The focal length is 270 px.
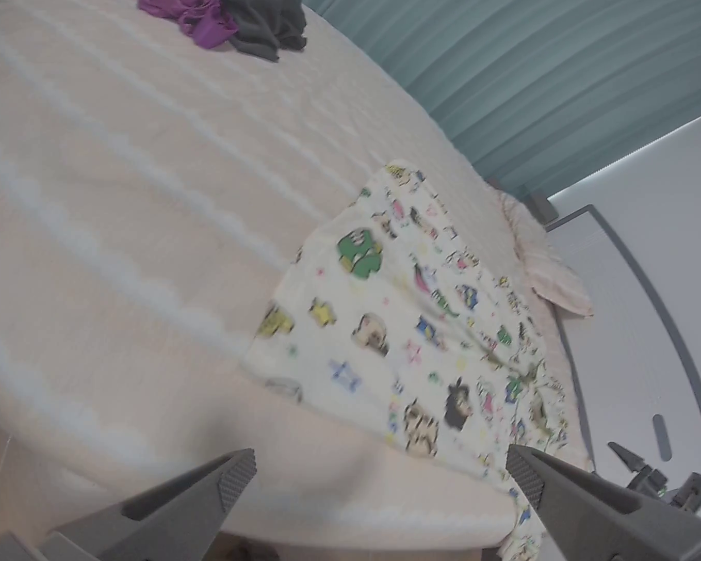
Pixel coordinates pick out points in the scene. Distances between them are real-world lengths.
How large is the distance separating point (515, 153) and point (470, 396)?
1714mm

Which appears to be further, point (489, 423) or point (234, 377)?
point (489, 423)

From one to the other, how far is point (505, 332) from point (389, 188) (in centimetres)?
31.6

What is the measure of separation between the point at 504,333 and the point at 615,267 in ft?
3.28

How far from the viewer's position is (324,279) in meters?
0.22

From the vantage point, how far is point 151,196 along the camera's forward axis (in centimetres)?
15.6

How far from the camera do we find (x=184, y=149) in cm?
19.1

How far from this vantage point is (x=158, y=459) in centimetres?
9.4

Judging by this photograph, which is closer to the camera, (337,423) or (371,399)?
(337,423)

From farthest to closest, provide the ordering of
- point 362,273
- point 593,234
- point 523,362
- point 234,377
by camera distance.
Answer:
point 593,234, point 523,362, point 362,273, point 234,377

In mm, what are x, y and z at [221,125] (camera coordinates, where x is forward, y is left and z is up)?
(231, 125, 151)

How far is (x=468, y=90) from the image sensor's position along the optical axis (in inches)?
48.21

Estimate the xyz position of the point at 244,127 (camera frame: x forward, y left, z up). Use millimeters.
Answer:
(251, 109, 157)

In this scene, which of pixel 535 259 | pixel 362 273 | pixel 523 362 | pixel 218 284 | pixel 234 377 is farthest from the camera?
pixel 535 259

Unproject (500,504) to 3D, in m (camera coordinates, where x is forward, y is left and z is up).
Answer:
(0.208, -0.168, -0.251)

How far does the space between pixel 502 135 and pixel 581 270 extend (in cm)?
90.1

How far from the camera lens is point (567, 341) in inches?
33.97

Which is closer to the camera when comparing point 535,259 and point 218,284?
point 218,284

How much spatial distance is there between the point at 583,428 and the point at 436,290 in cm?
89.9

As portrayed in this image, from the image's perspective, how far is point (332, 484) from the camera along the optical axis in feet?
0.44

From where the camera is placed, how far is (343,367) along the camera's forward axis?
0.18 m

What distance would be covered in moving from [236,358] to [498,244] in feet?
2.61

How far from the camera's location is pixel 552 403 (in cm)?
42.7
